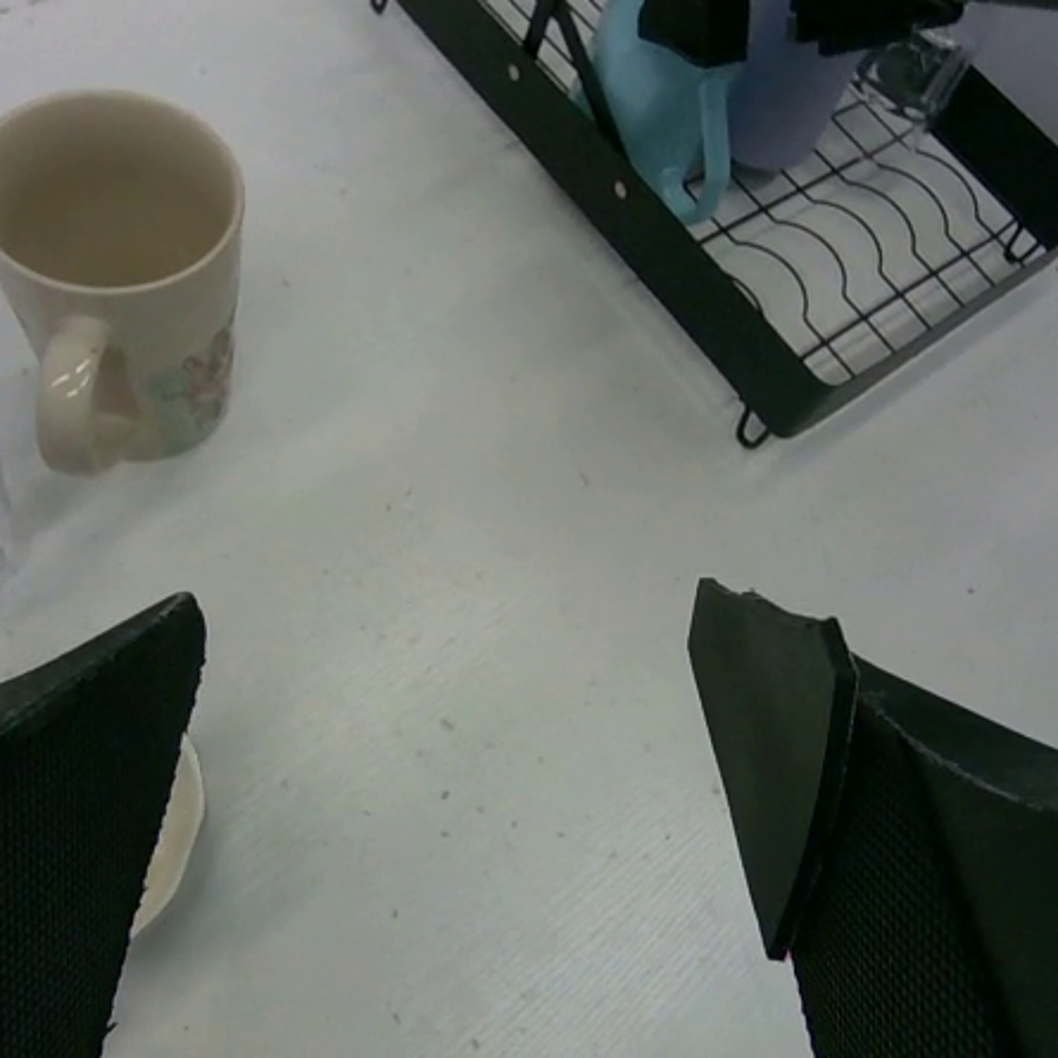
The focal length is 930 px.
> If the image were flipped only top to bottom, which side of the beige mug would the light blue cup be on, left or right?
Right
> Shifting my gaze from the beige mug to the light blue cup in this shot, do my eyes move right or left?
Right
